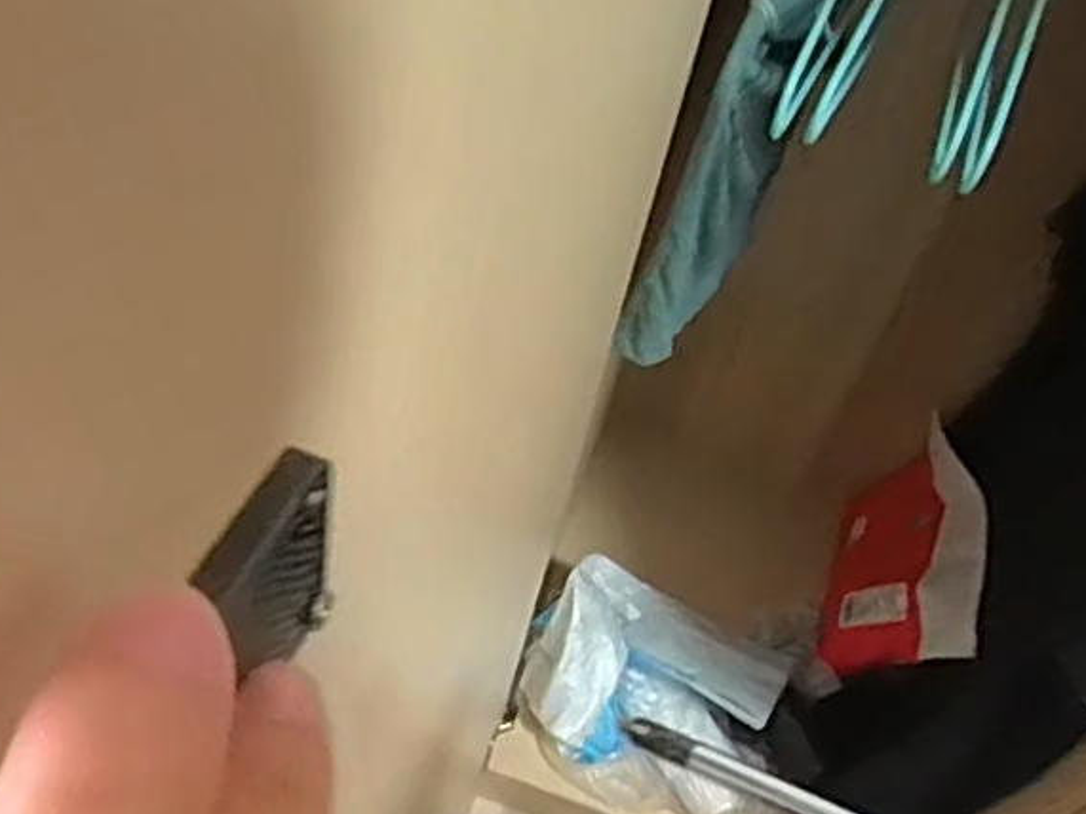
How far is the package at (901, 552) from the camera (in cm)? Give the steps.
Endpoints: (932, 424), (903, 667)
Actual span: about 25.9 cm
Apparent span = sqrt((932 - 903)^2 + (667 - 424)^2) = 245 px
Focal length: about 1070 px
Distance from the camera = focal length * actual span / apparent span = 1070 * 25.9 / 245 = 113.1 cm
